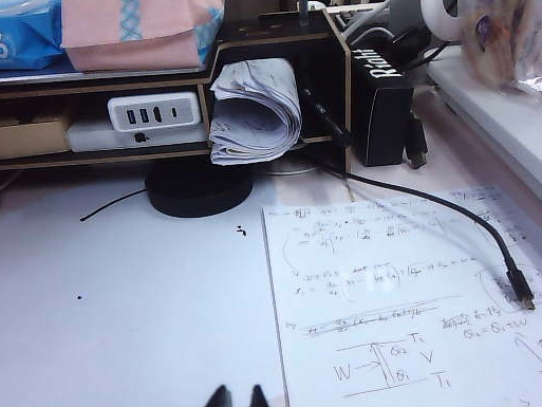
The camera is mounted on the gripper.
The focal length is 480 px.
1. Depth difference? the surface at (216, 227) vs. the written sheet at (419, 322). Use millimeters.
Approx. 111 millimetres.
2. What's the range from the camera to the shelf at (174, 81) in millimeters?
Approx. 408 millimetres.
3. Please report the distance between the lens and the surface at (70, 402). Use millimeters.
Approx. 271 millimetres.
4. Estimate the camera's range to the surface at (389, 177). Use millimeters.
Approx. 462 millimetres.
5. Less than 200 millimetres between the lens and the surface at (490, 299)?
Nope.
